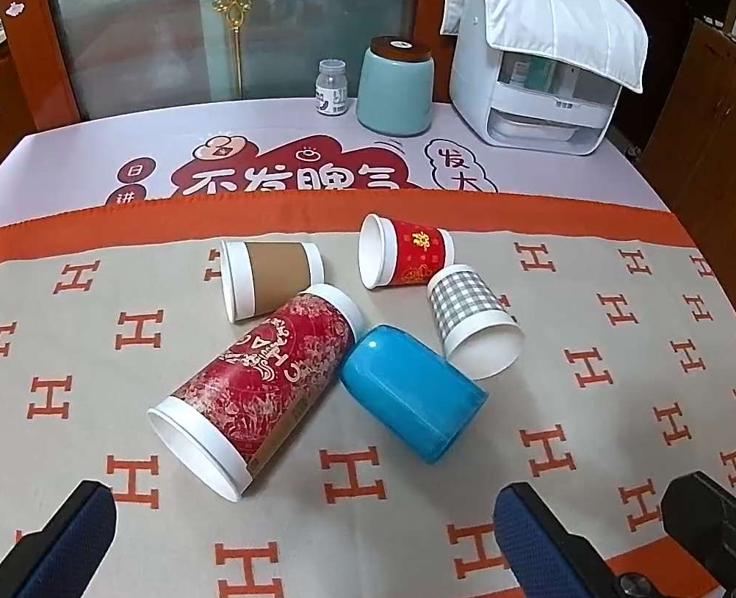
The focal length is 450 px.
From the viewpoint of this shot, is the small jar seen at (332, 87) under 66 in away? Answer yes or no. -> yes
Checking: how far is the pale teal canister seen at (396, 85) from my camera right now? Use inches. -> 25.1
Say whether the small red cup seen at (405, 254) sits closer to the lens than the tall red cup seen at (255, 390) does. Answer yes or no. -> no
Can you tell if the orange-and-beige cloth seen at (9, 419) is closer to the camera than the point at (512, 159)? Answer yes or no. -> yes
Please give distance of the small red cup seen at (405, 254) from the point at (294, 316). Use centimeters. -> 14.0
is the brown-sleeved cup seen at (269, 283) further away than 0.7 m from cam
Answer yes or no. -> no
